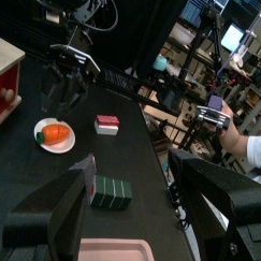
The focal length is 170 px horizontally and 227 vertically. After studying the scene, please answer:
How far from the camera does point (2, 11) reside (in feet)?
2.21

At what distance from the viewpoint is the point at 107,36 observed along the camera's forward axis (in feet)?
2.68

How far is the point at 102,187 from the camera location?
0.36m

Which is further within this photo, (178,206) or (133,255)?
(178,206)

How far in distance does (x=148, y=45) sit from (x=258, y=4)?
993mm

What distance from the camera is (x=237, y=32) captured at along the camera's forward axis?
131.8 cm

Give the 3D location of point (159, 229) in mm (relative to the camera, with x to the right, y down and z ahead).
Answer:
(72, 183, 412)

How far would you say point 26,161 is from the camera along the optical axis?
1.163ft

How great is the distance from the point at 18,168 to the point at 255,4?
1653 millimetres

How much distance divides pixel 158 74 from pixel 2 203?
0.95 m

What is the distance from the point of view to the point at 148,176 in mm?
511

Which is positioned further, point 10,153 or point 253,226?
point 10,153

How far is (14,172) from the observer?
32.9 centimetres

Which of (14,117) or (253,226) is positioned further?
(14,117)

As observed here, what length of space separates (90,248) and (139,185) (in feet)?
0.64

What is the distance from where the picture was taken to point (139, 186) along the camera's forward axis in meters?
0.47

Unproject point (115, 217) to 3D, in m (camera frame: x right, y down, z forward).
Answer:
(-0.034, 0.147, 0.376)
